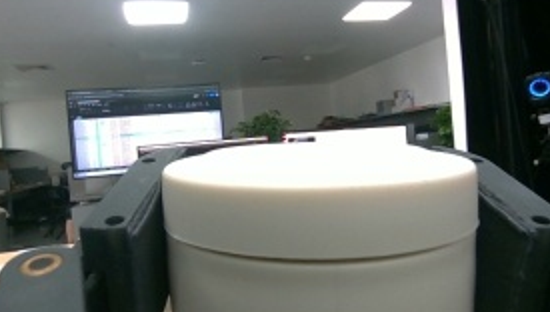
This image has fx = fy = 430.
Need to know the nearer one: point x=153, y=39 or the white-capped jar at x=321, y=257.
white-capped jar at x=321, y=257
Need to know the nearer one: point x=197, y=15 or point x=447, y=127.
point x=197, y=15
Need to know the nearer one: point x=427, y=269 or point x=23, y=149.
point x=427, y=269
Need to know the nearer one: point x=185, y=67 or point x=525, y=31.
point x=525, y=31
